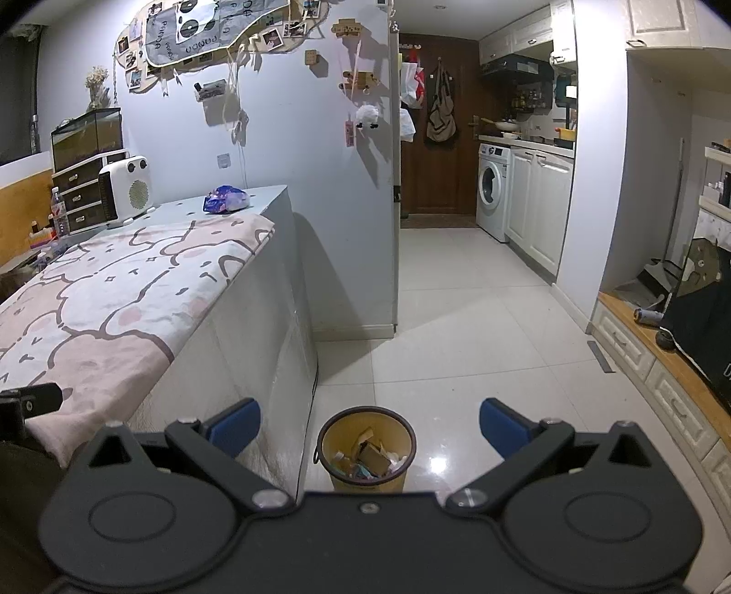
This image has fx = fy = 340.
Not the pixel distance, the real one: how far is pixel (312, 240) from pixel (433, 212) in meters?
Straight line: 2.34 m.
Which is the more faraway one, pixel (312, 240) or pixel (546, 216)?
That would be pixel (546, 216).
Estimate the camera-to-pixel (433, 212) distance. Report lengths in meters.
I'd say 3.39 m.
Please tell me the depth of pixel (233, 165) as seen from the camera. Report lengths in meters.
1.17 m, roughly.
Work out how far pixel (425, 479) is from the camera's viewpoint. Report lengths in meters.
Estimated at 0.97 m.
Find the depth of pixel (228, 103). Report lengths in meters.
The camera is 1.03 m from pixel (228, 103).
